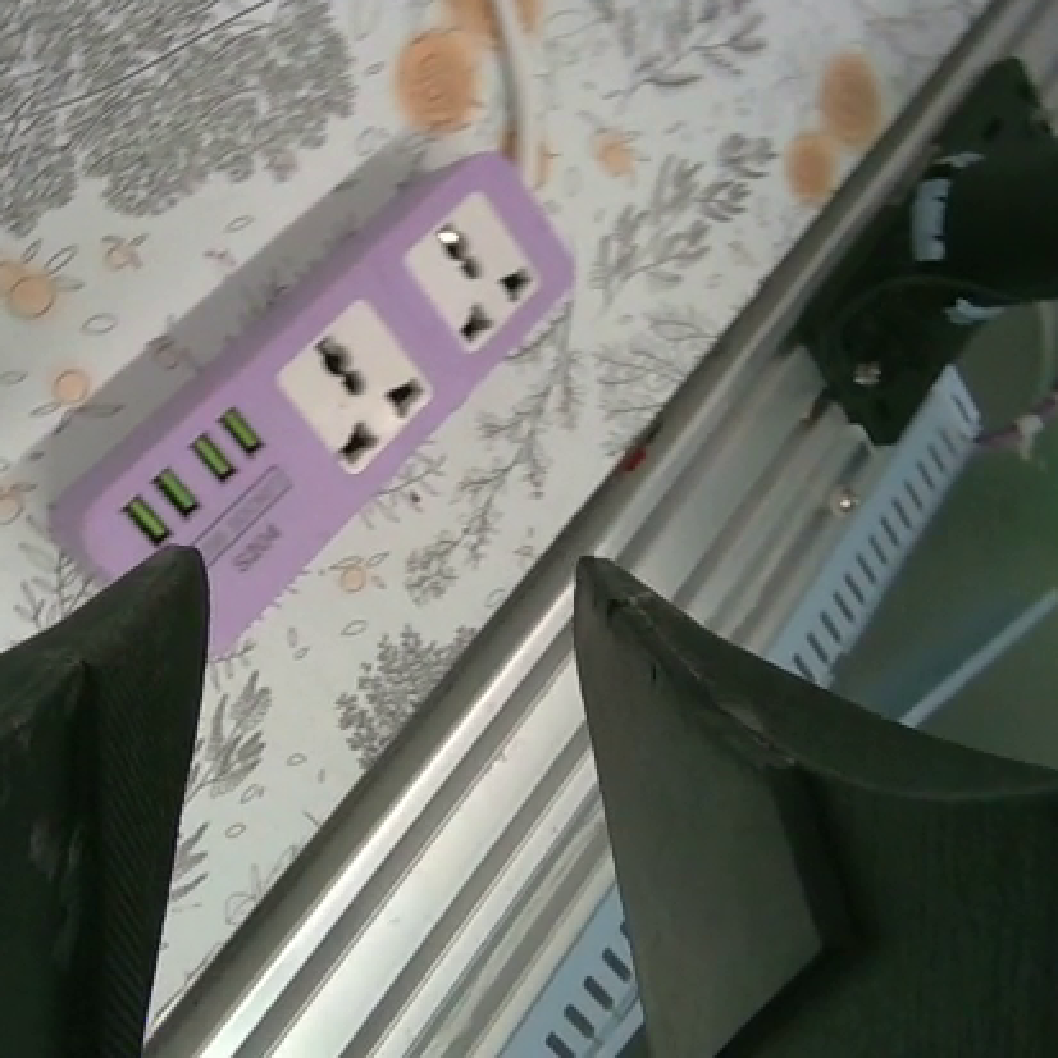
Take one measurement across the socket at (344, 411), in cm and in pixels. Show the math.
True size ≈ 5.2 cm
Edge pixels: (256, 323), (398, 464)
Apparent size = sqrt((398 - 256)^2 + (464 - 323)^2) = 200 px
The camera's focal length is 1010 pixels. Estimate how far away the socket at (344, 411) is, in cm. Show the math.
Distance = focal length * true size / apparent size = 1010 * 5.2 / 200 = 26.3 cm
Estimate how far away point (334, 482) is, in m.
0.256
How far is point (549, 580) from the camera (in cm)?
33.1
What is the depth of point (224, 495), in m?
0.241
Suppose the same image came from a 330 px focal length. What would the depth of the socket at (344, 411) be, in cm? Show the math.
Distance = focal length * true size / apparent size = 330 * 5.2 / 200 = 8.6 cm
